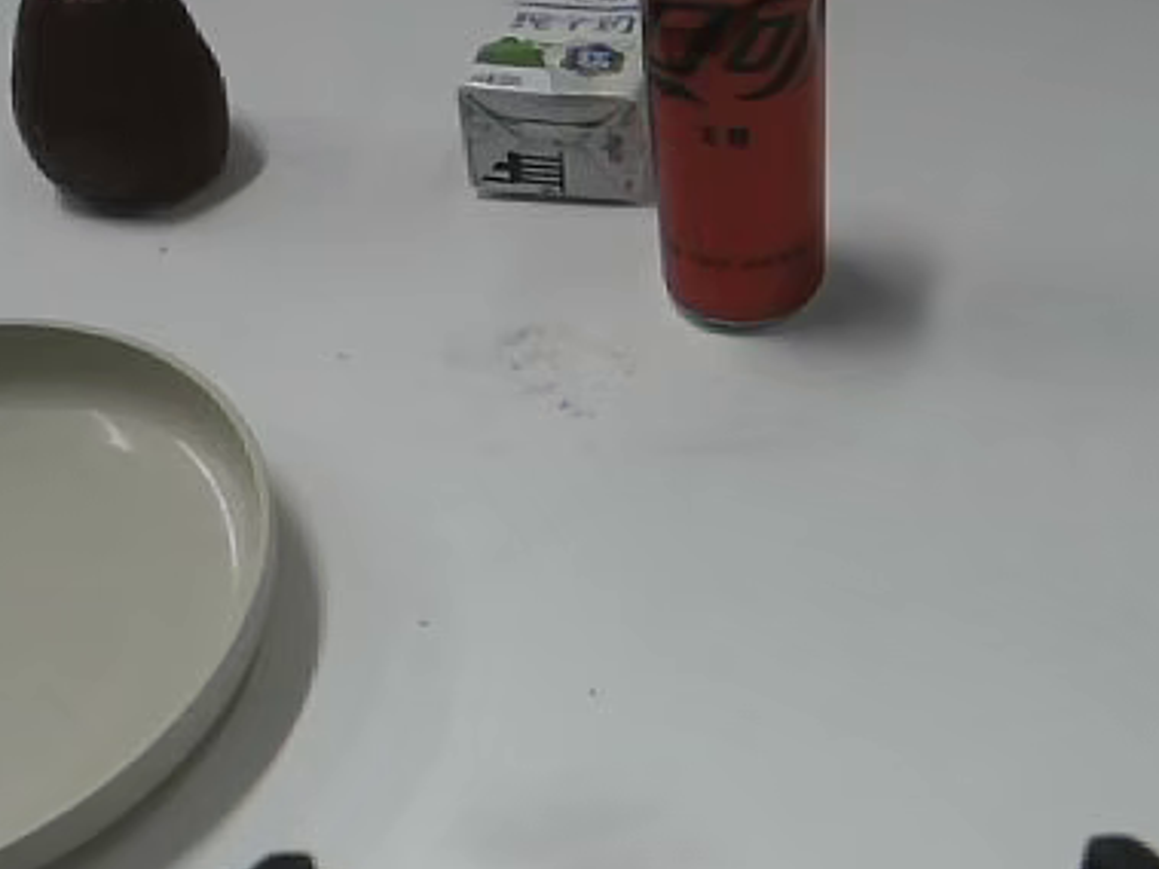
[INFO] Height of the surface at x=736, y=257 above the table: 30 mm.
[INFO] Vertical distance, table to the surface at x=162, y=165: 19 mm.
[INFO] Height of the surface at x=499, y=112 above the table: 35 mm.
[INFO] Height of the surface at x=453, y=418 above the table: 0 mm.
